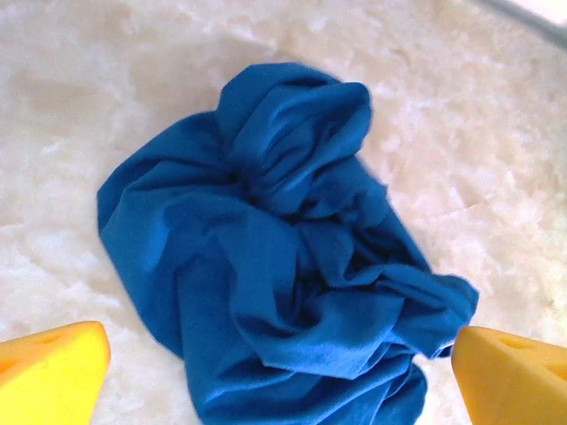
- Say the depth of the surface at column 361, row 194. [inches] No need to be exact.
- Approx. 9 in.
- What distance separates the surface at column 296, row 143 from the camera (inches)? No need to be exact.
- Approx. 9 in.
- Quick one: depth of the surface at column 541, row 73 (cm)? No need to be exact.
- Approx. 44 cm.
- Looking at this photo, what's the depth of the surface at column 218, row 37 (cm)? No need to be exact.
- Approx. 30 cm.
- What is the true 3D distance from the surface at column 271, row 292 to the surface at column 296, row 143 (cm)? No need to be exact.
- Approx. 10 cm.
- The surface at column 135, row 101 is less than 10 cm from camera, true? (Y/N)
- N.
